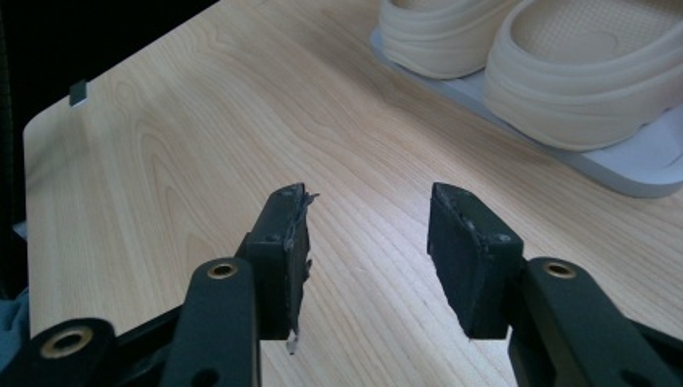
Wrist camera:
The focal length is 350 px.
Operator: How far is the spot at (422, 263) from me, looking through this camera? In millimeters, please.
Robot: Approx. 194 mm
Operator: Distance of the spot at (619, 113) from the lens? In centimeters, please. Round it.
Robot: Approx. 17 cm
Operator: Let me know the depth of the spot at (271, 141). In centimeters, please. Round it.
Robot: Approx. 28 cm
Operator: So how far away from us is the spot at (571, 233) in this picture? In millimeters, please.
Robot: Approx. 182 mm
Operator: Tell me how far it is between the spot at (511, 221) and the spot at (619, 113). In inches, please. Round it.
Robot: Approx. 3 in
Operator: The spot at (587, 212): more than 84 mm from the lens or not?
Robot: Yes
